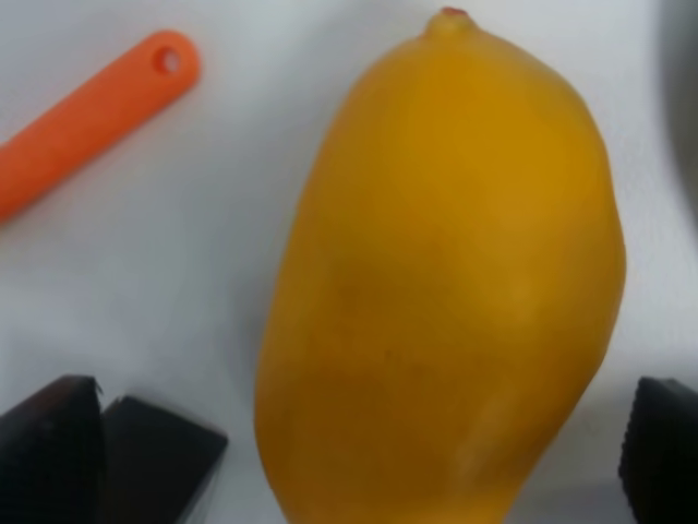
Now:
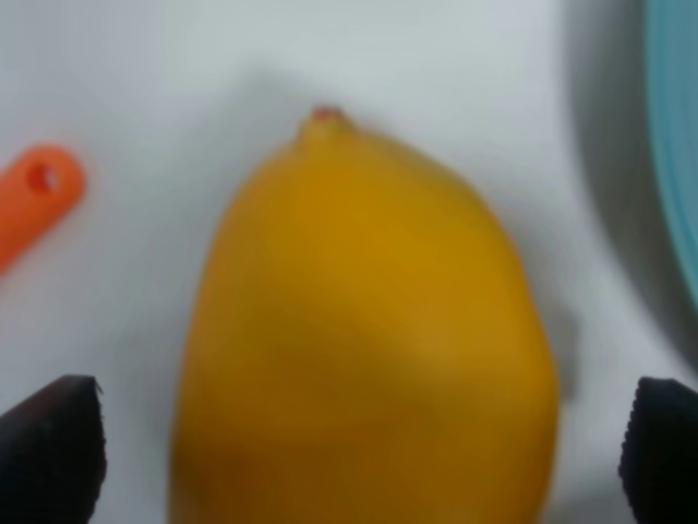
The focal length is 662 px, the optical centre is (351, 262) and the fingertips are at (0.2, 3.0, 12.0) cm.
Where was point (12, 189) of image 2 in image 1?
[137, 66]
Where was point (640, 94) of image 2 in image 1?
out of view
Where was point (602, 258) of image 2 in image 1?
[669, 184]
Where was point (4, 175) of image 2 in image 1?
[133, 52]
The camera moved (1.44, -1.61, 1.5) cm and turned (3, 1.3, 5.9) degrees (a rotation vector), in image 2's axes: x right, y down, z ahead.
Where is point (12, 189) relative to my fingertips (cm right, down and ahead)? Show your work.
Same point in image 1: (137, 66)
Lens distortion: small
With the camera's turn undone = (137, 66) rotated by (-3, -1.3, -5.9) degrees = (106, 125)
Disparity in x = 106 - 12 = 94 px
Pixels from centre = 106 - 351 = -245 px
Depth = (focal length · move right - pixels from centre · move ahead) / disparity = (662 · 1.44 - (-245) · 1.5) / 94 = (953.28 - (-367.5)) / 94 = 1320.78 / 94 = 14.1 cm
Right of the camera = (x - centre x) · depth / focal length = (12 - 351) · 14.1 / 662 = -7.2 cm
Down from the camera = (y - centre y) · depth / focal length = (189 - 262) · 14.1 / 662 = -1.6 cm
Offset = (right, down, depth) - fingertips = (-7.2, -1.6, 14.1) - (0.2, 3.0, 12.0) = (-7.4, -4.6, 2.1) cm
Between the fingers? no
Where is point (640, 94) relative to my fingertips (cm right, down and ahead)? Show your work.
Same point in image 1: out of view, so can't triangulate
Depth ≈ 13.1 cm
Right of the camera = (x - centre x) · depth / focal length = (640 - 351) · 13.1 / 662 = 5.7 cm
Down from the camera = (y - centre y) · depth / focal length = (94 - 262) · 13.1 / 662 = -3.3 cm
Offset = (right, down, depth) - fingertips = (5.7, -3.3, 13.1) - (0.2, 3.0, 12.0) = (5.5, -6.3, 1.1) cm
Between the fingers? no
